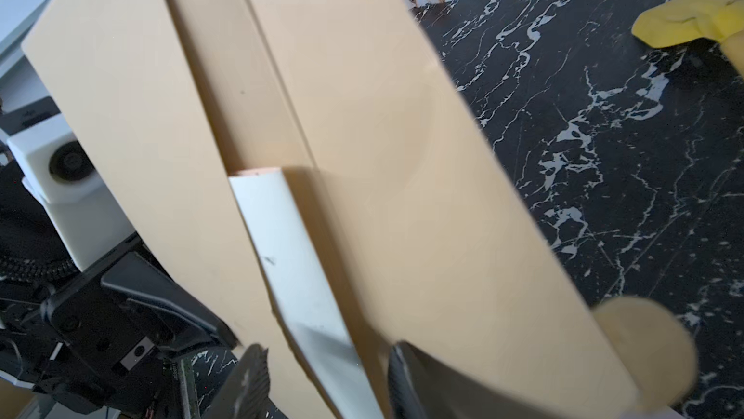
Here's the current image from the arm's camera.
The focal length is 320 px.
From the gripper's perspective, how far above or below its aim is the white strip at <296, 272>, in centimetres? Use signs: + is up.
+2.2
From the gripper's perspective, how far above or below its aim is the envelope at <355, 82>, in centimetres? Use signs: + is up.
+7.4
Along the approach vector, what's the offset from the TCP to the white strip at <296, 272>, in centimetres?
1.0
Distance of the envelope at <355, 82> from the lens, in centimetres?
6.3
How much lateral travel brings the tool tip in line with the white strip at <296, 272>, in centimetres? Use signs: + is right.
-1.0
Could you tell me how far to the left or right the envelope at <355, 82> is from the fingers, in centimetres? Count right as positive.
+0.5
